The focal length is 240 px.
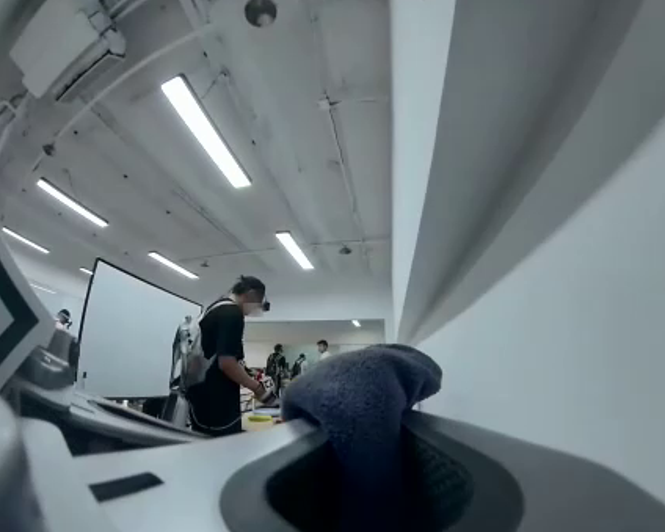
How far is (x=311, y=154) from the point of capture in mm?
2480

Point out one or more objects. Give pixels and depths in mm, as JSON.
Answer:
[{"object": "soft fabric", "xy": [352, 402], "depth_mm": 80}]

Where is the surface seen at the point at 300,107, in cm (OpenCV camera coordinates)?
(-33.0, -142.3, 199.1)

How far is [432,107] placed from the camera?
1.057 ft

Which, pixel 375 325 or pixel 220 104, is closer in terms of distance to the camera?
pixel 220 104

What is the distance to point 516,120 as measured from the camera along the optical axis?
0.850 feet

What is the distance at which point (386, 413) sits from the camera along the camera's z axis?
0.077 metres

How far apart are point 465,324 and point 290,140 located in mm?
2386

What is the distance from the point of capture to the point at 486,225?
0.484 metres

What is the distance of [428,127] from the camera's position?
362 millimetres

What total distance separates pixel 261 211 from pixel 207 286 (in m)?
2.655

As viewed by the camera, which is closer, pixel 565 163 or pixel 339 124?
pixel 565 163

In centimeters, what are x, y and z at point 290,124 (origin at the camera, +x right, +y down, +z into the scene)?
(-43.1, -135.3, 217.0)

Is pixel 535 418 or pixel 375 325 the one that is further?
pixel 375 325

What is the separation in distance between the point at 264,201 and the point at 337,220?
1.040 metres

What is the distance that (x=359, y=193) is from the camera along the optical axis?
8.910 feet

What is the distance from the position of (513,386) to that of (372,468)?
46.5 centimetres

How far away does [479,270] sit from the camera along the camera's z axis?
54.6 cm
